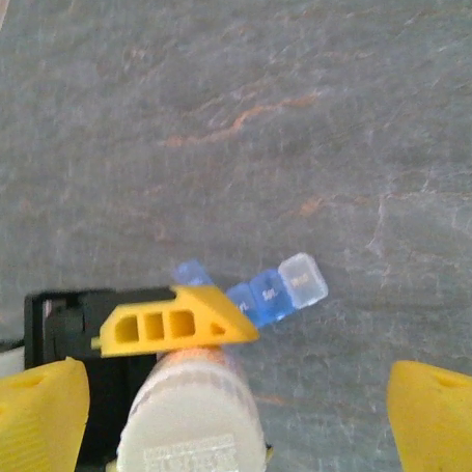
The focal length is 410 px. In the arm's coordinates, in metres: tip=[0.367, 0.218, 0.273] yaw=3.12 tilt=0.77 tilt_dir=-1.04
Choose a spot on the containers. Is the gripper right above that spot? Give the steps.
Containers: at (272, 289)
Going straight down, the gripper lands at: (385, 326)
Gap right in the picture: about -0.085 m
Gap up in the picture: about 0.028 m
Picture right, in the arm's axes = (cos(yaw), sin(yaw)) = (cos(3.12), sin(3.12)) = (-1.000, 0.022)
Picture up, in the arm's axes = (-sin(yaw), cos(yaw)) = (-0.022, -1.000)
Move = gap right * picture right + gap up * picture up = -0.085 * (-1.000, 0.022) + 0.028 * (-0.022, -1.000) = (0.084, -0.030) m
Goal = tip + move = (0.367, 0.218) + (0.084, -0.030) = (0.451, 0.188) m
Distance to move = sqrt(0.084^2 + (-0.030)^2) = 0.089 m
Lined up (within 0.02 m)? 0.089 >= 0.02, so no
